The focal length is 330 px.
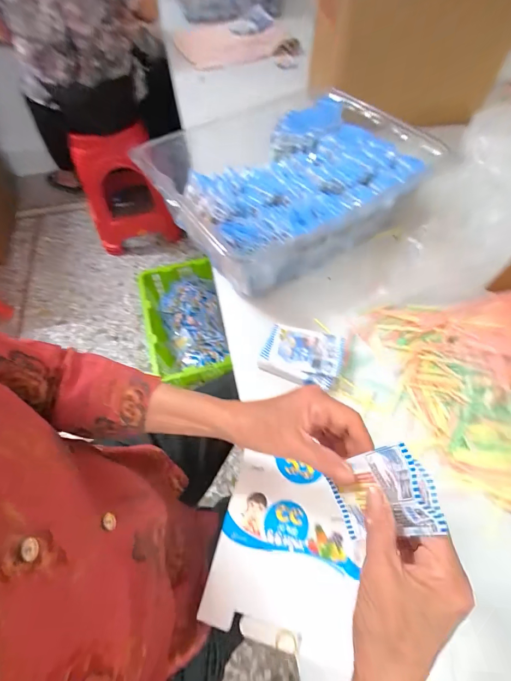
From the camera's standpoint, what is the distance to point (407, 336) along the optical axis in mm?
497

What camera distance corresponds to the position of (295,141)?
2.061ft

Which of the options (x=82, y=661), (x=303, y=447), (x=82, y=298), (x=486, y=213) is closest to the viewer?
(x=82, y=661)

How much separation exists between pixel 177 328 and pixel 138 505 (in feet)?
3.03

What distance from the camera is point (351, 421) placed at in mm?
284

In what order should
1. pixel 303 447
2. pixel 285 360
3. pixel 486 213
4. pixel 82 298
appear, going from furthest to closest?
1. pixel 82 298
2. pixel 486 213
3. pixel 285 360
4. pixel 303 447

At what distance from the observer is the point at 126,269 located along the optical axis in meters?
1.39

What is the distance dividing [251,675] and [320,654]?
0.70 m

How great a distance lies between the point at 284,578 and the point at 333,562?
0.06 meters

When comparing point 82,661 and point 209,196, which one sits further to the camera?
point 209,196

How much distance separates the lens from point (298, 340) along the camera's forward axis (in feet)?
1.59

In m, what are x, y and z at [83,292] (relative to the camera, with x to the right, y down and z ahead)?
(-0.720, -0.200, 1.367)

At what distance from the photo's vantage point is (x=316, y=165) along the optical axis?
1.999 feet

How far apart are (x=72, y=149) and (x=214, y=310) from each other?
2.413 ft

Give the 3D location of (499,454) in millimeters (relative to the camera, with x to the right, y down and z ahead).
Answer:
(291, 136, 395)

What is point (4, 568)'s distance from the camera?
0.20 meters

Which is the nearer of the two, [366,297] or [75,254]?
[366,297]

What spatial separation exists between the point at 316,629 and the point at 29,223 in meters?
1.83

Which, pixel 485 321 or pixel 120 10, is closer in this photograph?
pixel 485 321

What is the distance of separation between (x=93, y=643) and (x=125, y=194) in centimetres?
152.9

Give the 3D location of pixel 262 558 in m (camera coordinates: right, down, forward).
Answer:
(0.007, 0.236, 0.356)

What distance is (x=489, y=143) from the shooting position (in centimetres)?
64.8

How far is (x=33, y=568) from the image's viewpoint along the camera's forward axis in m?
0.22
